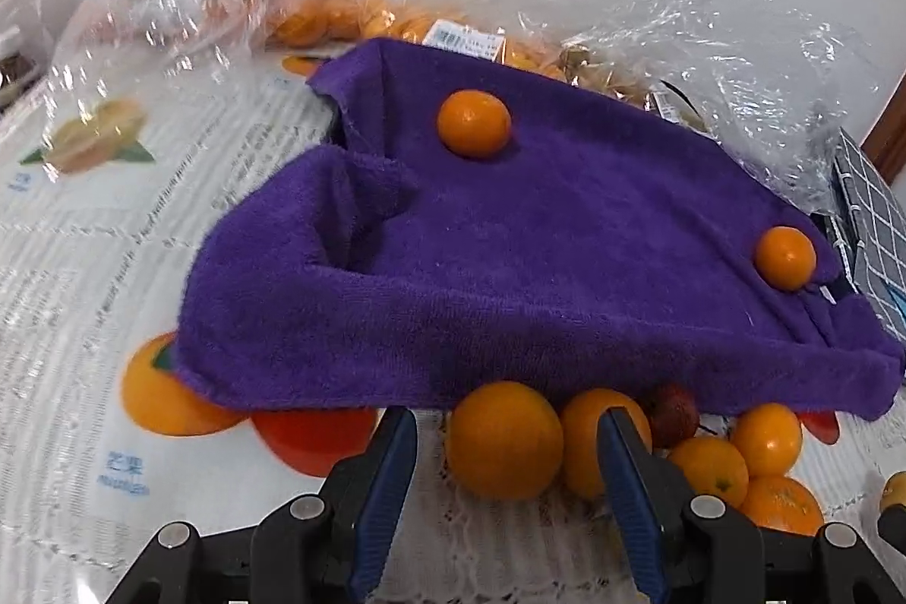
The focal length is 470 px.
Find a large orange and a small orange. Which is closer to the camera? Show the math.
Large orange: at (503, 434), depth ≈ 11.5 cm
Small orange: at (474, 122), depth ≈ 22.7 cm
Comparison: 11.5 < 22.7
Answer: large orange
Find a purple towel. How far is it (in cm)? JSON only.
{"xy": [596, 294], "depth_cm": 20.4}
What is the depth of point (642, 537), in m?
0.077
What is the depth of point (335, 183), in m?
0.153
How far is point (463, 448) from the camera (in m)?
0.116
